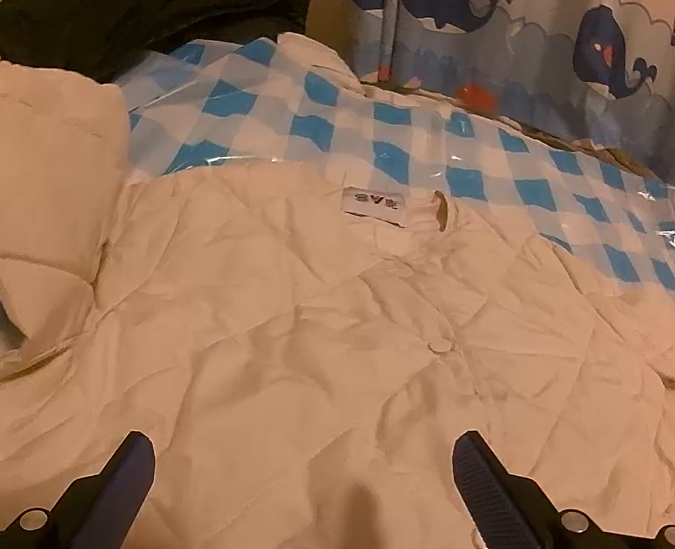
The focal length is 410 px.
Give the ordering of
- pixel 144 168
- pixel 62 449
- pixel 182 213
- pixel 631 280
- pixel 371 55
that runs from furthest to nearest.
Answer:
pixel 371 55 → pixel 631 280 → pixel 144 168 → pixel 182 213 → pixel 62 449

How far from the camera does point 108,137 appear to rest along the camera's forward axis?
223 millimetres

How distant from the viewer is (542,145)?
62.9cm

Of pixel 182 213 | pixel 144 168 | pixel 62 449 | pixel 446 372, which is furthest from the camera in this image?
pixel 144 168

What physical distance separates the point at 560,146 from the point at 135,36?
0.729m

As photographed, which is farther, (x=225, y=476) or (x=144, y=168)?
(x=144, y=168)

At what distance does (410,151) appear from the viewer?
53.3 cm

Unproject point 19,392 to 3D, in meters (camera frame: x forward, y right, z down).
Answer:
(0.149, -0.155, 0.053)

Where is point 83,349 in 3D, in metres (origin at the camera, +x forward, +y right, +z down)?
(0.179, -0.131, 0.035)

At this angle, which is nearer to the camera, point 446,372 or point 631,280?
point 446,372

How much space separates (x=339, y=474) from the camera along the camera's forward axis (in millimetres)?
158

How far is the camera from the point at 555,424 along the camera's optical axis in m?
0.215

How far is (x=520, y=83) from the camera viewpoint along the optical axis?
32.31 inches

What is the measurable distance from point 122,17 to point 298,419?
57.4cm

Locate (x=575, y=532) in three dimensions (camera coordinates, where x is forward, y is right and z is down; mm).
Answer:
(60, 50, 49)

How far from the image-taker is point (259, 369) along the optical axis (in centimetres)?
19.7

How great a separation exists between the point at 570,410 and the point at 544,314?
0.358 feet

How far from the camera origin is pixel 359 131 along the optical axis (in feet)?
1.713

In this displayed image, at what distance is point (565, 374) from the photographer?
0.848 ft

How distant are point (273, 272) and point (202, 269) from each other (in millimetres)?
47

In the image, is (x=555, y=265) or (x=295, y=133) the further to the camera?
(x=295, y=133)

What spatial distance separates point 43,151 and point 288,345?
17.4 cm

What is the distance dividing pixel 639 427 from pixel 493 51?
0.830 m
